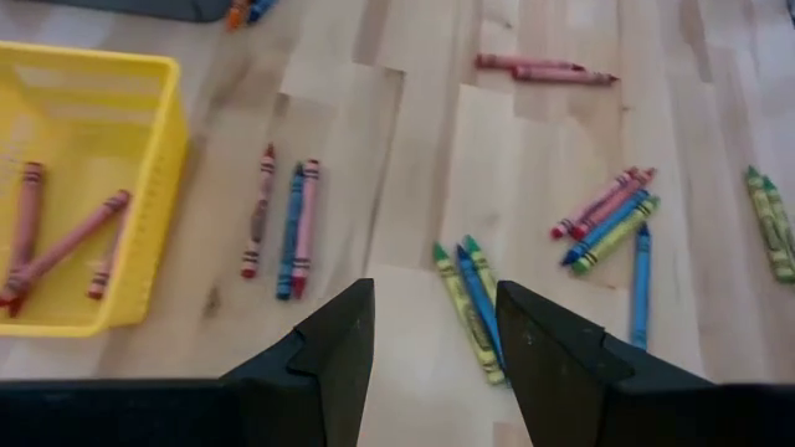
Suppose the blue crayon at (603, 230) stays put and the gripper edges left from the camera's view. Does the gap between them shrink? no
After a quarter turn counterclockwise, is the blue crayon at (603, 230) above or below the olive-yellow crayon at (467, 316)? above
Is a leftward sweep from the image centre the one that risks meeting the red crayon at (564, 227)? no
